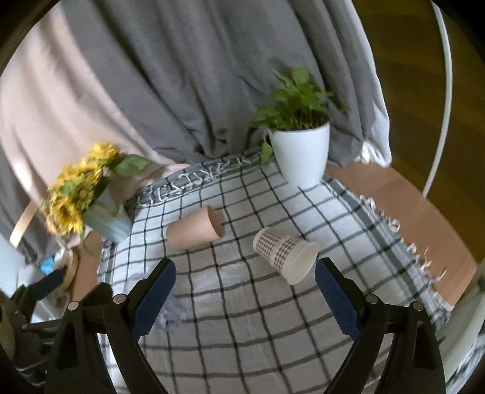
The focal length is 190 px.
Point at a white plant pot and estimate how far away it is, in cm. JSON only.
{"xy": [302, 151], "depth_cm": 35.8}
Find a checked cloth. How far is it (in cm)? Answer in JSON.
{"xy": [253, 333], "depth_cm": 24.1}
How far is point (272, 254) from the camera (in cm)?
28.1
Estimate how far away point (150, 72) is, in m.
0.32
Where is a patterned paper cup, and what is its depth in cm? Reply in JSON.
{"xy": [292, 256], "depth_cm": 25.3}
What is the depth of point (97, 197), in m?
0.36
